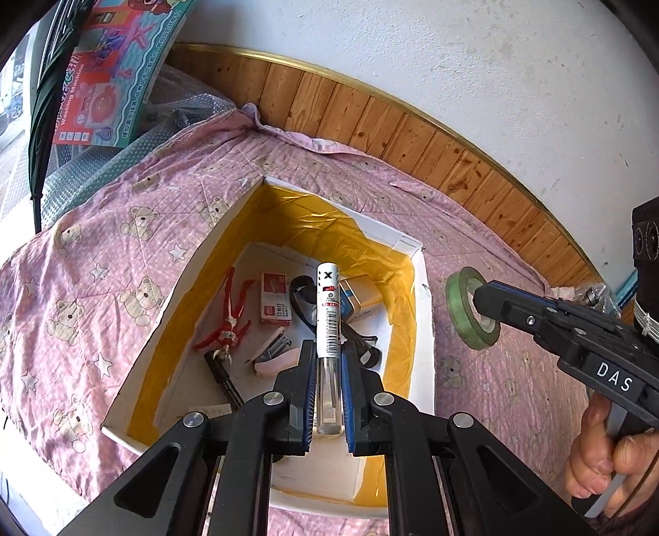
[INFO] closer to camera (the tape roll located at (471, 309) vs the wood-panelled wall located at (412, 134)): The tape roll
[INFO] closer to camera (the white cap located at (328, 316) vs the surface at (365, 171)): The white cap located at (328, 316)
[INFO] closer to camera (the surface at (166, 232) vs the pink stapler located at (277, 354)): The pink stapler located at (277, 354)
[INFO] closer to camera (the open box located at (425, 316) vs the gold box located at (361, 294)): The open box
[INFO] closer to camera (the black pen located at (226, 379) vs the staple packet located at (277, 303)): The black pen
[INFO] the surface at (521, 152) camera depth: 520mm
